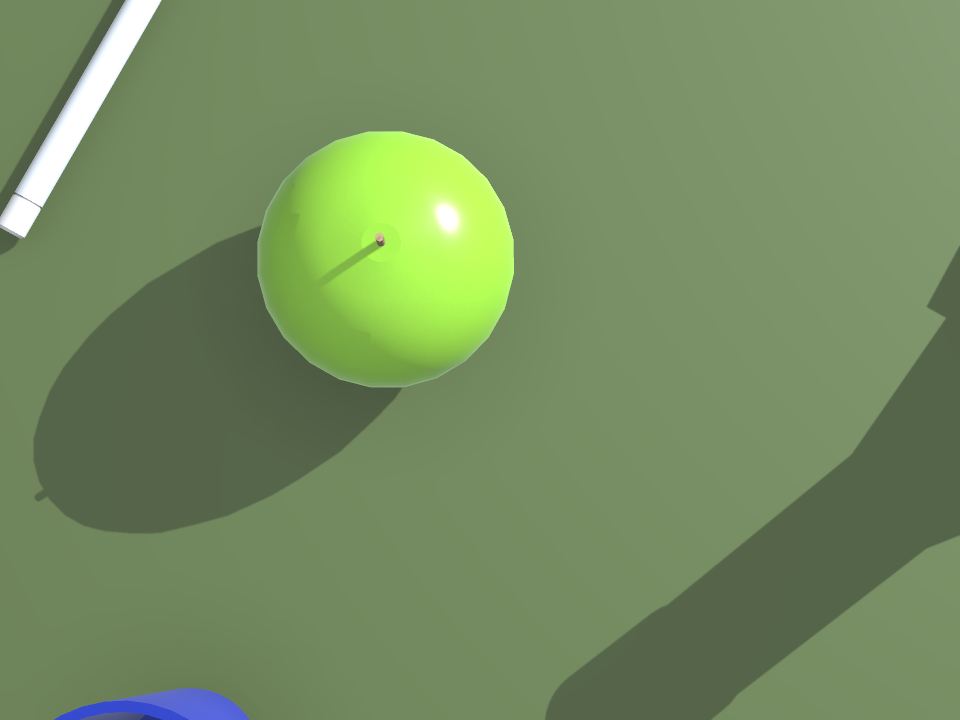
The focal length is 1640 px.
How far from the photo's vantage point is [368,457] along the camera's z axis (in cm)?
54.8

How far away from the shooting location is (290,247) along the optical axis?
1.596 feet

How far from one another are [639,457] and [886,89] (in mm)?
152

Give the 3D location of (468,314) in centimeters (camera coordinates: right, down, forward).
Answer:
(-0.3, -1.4, 49.1)

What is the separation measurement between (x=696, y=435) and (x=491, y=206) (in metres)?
0.112

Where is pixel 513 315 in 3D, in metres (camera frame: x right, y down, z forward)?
(0.011, -0.015, 0.552)

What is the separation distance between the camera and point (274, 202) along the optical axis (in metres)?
0.500

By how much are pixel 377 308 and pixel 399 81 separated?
4.38 inches

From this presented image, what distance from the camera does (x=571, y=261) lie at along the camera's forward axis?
55.4 centimetres

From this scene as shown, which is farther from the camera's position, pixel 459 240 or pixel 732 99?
pixel 732 99

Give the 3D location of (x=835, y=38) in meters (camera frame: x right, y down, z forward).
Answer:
(0.122, -0.110, 0.561)

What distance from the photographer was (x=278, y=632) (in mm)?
543

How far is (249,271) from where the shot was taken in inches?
21.72

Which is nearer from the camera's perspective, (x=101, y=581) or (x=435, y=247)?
(x=435, y=247)

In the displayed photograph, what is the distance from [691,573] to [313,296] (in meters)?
0.162

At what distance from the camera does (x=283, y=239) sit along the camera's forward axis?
1.604 ft

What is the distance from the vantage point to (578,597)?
21.46 inches

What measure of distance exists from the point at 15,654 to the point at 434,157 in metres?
0.216

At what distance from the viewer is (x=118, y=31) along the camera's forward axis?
0.547m

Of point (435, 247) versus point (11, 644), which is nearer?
point (435, 247)

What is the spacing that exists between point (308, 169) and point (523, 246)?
0.299 feet
